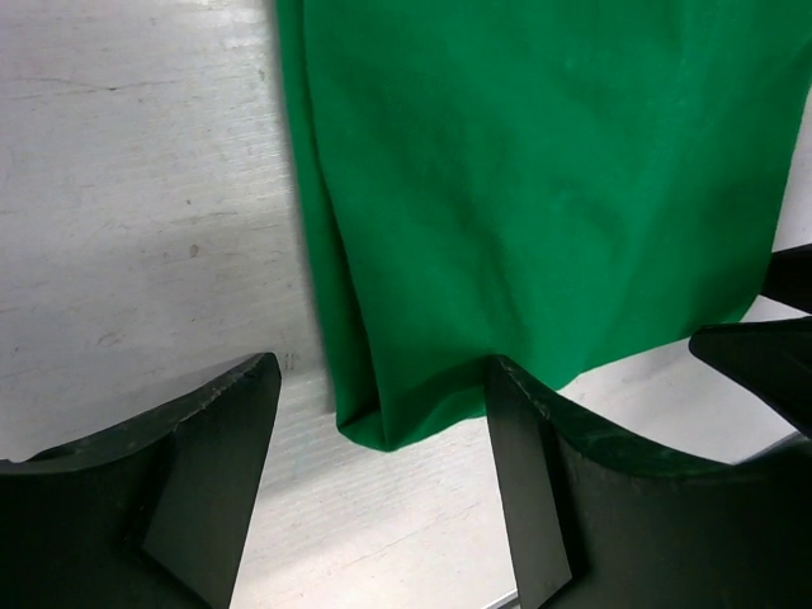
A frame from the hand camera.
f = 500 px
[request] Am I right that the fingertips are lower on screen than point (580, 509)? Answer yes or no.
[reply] No.
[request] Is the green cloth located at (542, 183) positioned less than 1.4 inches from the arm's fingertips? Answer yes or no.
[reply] No.
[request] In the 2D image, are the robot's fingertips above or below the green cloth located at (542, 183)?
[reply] Below.
